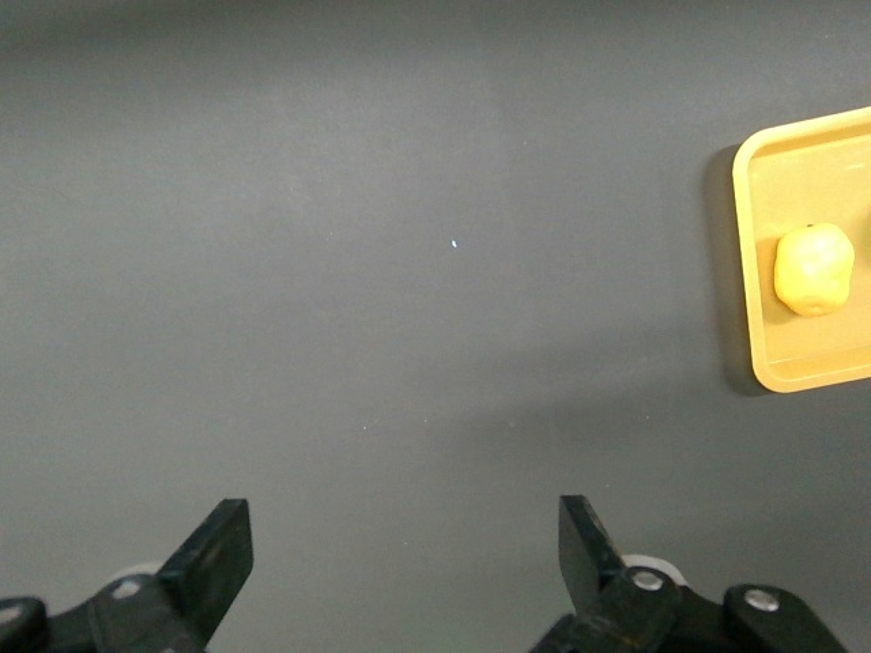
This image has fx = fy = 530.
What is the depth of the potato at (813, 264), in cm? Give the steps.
Actual size ≈ 8.9 cm
Edges: (813, 225), (813, 316)
Size in the image = 316 − 225 = 91 px
Distance = focal length × actual size / size in the image = 530 × 8.9 / 91 = 51.8 cm
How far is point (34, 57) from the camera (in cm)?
51.3
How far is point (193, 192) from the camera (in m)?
0.535
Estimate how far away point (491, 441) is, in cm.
57.8
